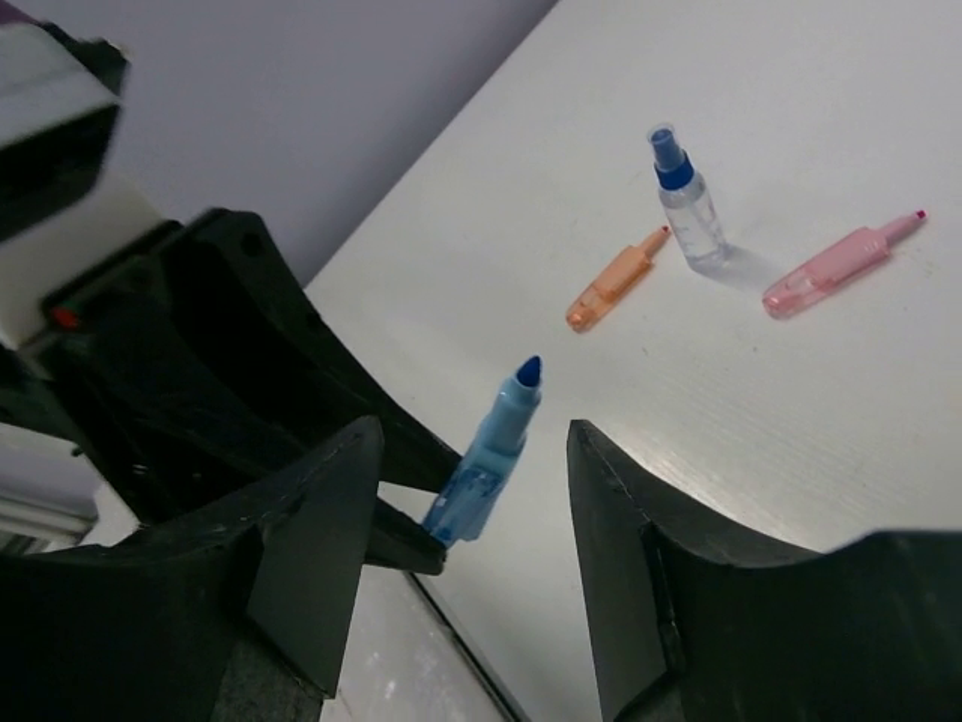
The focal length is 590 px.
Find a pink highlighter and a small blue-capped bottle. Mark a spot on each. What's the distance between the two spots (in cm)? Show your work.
Pink highlighter: at (863, 248), depth ≈ 38.8 cm
Small blue-capped bottle: at (686, 199), depth ≈ 39.3 cm
Offset across the image ≈ 12.2 cm
Depth offset = 39.3 - 38.8 = 0.5 cm
Straight-line distance = √(offset across the image² + depth offset²) = √(12.2² + 0.5²) = 12.2 cm
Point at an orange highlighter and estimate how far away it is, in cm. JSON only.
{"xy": [629, 266], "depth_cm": 47.9}
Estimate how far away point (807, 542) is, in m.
0.335
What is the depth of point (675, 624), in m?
0.062
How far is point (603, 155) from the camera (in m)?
0.572
